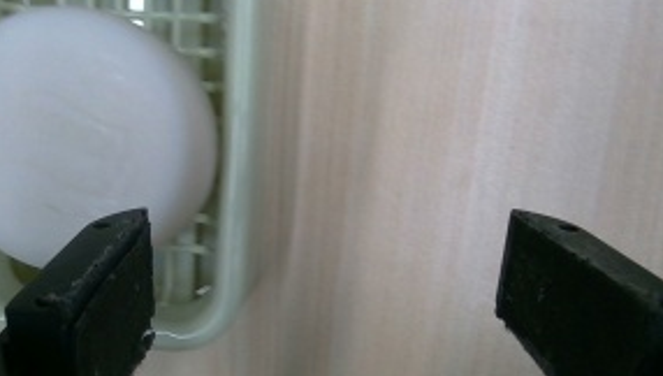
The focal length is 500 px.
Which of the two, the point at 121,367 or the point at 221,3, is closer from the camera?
the point at 121,367

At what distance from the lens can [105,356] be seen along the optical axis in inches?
2.78

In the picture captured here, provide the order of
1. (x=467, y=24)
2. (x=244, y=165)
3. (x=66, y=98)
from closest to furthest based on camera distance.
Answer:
(x=66, y=98) → (x=244, y=165) → (x=467, y=24)

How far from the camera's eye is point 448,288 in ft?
0.566

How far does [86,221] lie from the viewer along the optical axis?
11.4cm

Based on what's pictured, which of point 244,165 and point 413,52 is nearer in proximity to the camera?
point 244,165

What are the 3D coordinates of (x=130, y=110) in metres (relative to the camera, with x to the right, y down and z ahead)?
(-0.046, -0.018, 0.112)

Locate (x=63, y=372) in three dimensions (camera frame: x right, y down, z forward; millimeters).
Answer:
(-36, 24, 62)

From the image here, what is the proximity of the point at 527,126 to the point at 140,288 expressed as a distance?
5.22 inches

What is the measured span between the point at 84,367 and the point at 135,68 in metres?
0.071

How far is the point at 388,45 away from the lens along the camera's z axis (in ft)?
0.537

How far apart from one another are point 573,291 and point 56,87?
0.111 m

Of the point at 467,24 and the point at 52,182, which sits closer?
the point at 52,182

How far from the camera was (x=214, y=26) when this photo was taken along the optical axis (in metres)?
0.146

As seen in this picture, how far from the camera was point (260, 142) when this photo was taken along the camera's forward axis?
0.165 metres

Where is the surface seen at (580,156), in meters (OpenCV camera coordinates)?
(0.079, -0.010, 0.170)

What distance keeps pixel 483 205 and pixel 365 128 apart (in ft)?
0.152

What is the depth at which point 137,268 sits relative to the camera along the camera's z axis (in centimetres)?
8.2

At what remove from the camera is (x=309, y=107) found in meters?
0.165

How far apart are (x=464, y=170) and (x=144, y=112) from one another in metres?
0.103

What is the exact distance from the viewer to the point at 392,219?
0.556 feet

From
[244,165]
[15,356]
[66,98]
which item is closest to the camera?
[15,356]

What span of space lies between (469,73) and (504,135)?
0.075 feet
